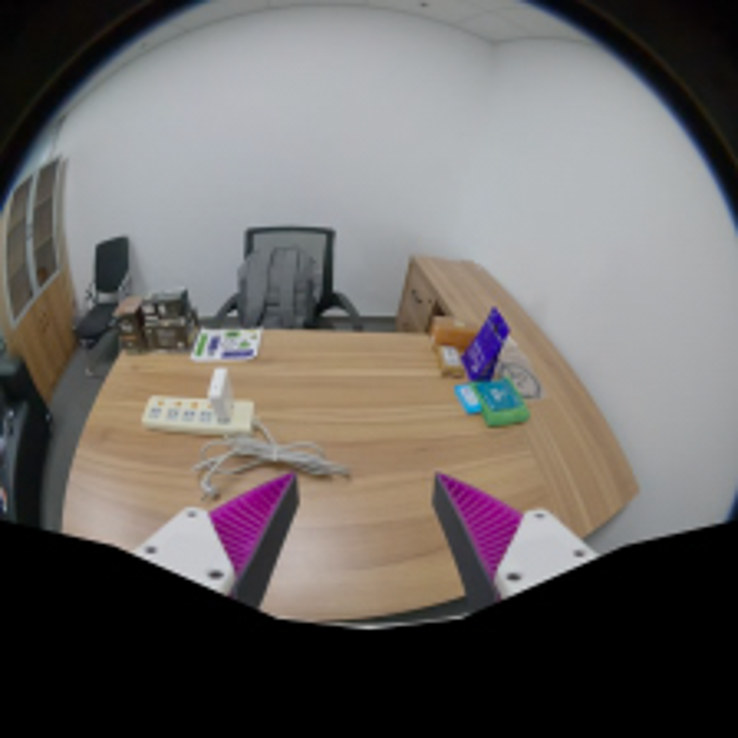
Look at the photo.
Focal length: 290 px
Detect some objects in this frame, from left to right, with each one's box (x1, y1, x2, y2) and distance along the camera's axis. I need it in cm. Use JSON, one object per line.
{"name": "dark brown box", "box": [112, 297, 145, 353], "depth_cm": 55.8}
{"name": "white power strip", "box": [142, 395, 254, 435], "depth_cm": 48.4}
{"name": "dark brown box", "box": [145, 323, 198, 349], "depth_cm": 62.9}
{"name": "dark brown box", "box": [145, 287, 191, 320], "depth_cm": 57.1}
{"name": "white power adapter", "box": [208, 369, 234, 422], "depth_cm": 47.9}
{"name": "black office chair", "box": [214, 227, 362, 333], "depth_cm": 119.2}
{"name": "gray backpack", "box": [237, 247, 316, 329], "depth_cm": 109.1}
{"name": "brown cardboard box", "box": [432, 316, 481, 353], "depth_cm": 81.8}
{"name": "brown cardboard box", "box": [435, 346, 465, 379], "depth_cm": 77.6}
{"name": "blue packet", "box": [455, 385, 481, 415], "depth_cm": 68.6}
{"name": "purple box", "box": [461, 306, 511, 382], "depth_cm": 74.9}
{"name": "green packet", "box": [471, 379, 530, 428], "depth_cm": 68.0}

